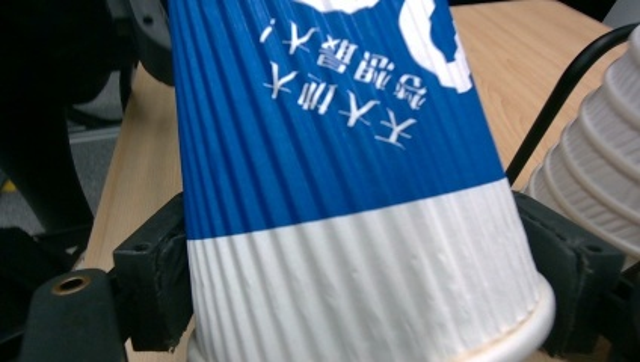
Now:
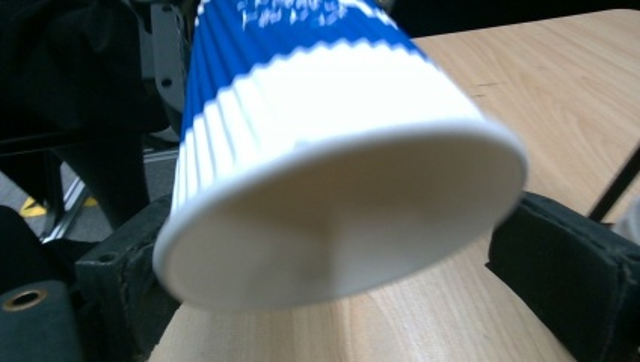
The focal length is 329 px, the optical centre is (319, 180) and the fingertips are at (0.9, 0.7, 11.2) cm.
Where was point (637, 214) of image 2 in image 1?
[536, 180]
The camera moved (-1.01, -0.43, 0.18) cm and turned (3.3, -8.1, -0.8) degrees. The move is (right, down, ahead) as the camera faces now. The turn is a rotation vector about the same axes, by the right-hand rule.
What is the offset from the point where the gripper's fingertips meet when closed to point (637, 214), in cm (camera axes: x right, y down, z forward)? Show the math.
In image 1: (536, 180)
Lens distortion: small
Corrected for the turn = (536, 180) rotated by (-3.3, 8.1, 0.8) degrees = (611, 204)
Shift in x = 611 − 637 = -26 px
Pixels from centre = 611 − 319 = 292 px
Depth = (focal length × move right − pixels from centre × move ahead) / shift = (329 × (-1.01) − 292 × 0.18) / (-26) = (-332.29 − 52.56) / (-26) = -384.85 / (-26) = 14.8 cm
Right of the camera = (x − centre x) × depth / focal length = (637 − 319) × 14.8 / 329 = 14.3 cm
Down from the camera = (y − centre y) × depth / focal length = (214 − 180) × 14.8 / 329 = 1.5 cm
From the fingertips = (right, down, depth) − fingertips = (14.3, 1.5, 14.8) − (0.9, 0.7, 11.2) = (13.4, 0.8, 3.6) cm
Between the fingers? no
